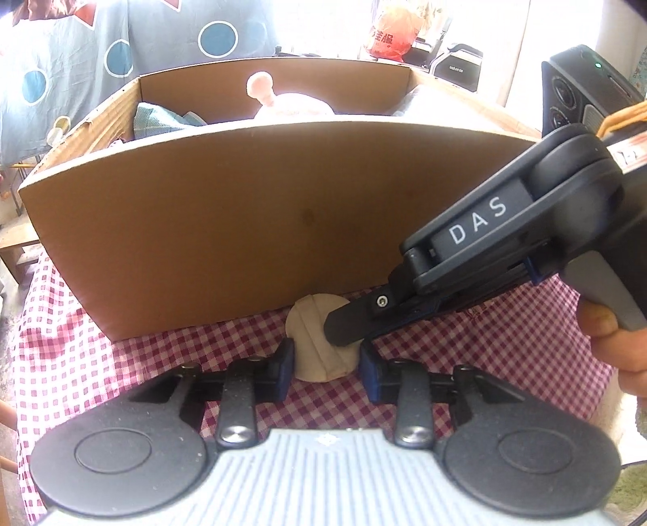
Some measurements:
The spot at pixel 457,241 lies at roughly 0.080 m from the camera.
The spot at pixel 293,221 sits 0.135 m from the camera.
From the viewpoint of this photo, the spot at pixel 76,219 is 0.089 m away.
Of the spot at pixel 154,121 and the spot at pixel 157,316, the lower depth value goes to the spot at pixel 157,316.
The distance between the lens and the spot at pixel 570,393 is 0.163 m.
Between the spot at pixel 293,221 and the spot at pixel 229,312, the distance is 0.075 m.
